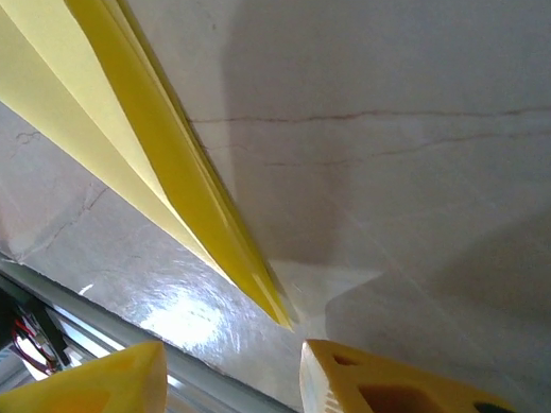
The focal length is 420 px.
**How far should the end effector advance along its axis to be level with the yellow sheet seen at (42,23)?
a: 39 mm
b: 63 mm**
a

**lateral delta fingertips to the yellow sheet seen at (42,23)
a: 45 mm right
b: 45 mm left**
b

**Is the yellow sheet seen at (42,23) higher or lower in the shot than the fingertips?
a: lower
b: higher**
b

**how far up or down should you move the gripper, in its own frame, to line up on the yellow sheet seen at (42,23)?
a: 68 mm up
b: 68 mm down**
a

